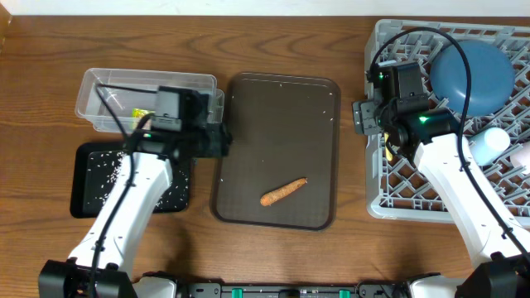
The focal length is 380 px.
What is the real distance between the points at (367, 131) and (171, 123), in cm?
36.7
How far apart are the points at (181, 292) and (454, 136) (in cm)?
53.2
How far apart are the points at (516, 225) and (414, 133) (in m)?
0.166
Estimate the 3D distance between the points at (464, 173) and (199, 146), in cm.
43.1
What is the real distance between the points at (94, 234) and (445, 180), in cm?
44.2
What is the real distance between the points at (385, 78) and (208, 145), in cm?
34.0
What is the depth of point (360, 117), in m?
0.741
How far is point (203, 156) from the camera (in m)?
0.732
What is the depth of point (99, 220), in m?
0.460
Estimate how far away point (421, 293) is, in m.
0.644
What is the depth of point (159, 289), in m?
0.625
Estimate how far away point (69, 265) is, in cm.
41.3
